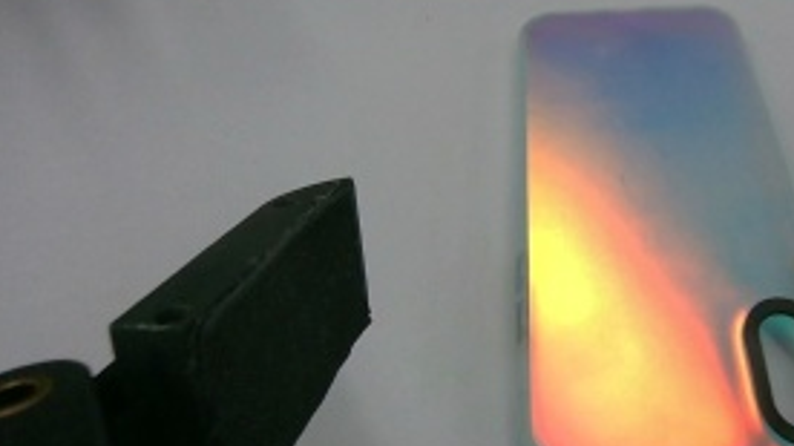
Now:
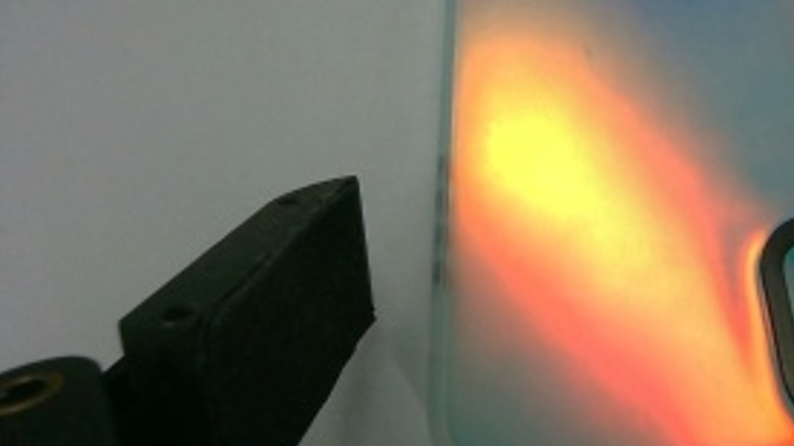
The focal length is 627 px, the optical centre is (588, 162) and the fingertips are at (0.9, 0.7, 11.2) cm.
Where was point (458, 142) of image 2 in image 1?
[532, 242]
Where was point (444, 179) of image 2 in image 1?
[523, 269]
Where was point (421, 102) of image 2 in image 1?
[497, 212]
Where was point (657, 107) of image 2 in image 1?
[668, 220]
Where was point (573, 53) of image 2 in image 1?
[611, 179]
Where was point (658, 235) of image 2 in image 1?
[674, 308]
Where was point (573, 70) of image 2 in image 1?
[612, 191]
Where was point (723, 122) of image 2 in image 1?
[714, 231]
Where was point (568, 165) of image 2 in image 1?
[606, 260]
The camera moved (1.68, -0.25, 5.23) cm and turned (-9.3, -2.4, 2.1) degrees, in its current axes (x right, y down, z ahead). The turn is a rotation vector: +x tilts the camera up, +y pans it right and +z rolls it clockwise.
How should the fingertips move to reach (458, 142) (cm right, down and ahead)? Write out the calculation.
Match in image 1: (532, 242)
Lens distortion: small
Without the rotation = (532, 242) rotated by (9.3, 2.4, -2.1) degrees = (560, 141)
Parallax in x = 560 - 458 = 102 px
Pixels from centre = 560 - 588 = -28 px
Depth = (focal length * move right - pixels from centre * move ahead) / parallax = (627 * 1.68 - (-28) * 5.23) / 102 = (1053.36 - (-146.44)) / 102 = 1199.8 / 102 = 11.8 cm
Right of the camera = (x - centre x) * depth / focal length = (458 - 588) * 11.8 / 627 = -2.4 cm
Down from the camera = (y - centre y) * depth / focal length = (142 - 162) * 11.8 / 627 = -0.4 cm
Offset = (right, down, depth) - fingertips = (-2.4, -0.4, 11.8) - (0.9, 0.7, 11.2) = (-3.3, -1.1, 0.6) cm
Would closing now pinch that exact spot? maybe
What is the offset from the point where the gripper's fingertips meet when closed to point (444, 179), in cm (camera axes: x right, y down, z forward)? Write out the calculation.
Match in image 1: (523, 269)
Lens distortion: small
Without the rotation = (523, 269) rotated by (9.3, 2.4, -2.1) degrees = (552, 168)
Parallax in x = 552 - 444 = 108 px
Pixels from centre = 552 - 588 = -36 px
Depth = (focal length * move right - pixels from centre * move ahead) / parallax = (627 * 1.68 - (-36) * 5.23) / 108 = (1053.36 - (-188.28)) / 108 = 1241.64 / 108 = 11.5 cm
Right of the camera = (x - centre x) * depth / focal length = (444 - 588) * 11.5 / 627 = -2.6 cm
Down from the camera = (y - centre y) * depth / focal length = (179 - 162) * 11.5 / 627 = 0.3 cm
Offset = (right, down, depth) - fingertips = (-2.6, 0.3, 11.5) - (0.9, 0.7, 11.2) = (-3.5, -0.4, 0.3) cm
Would closing now pinch that exact spot? maybe
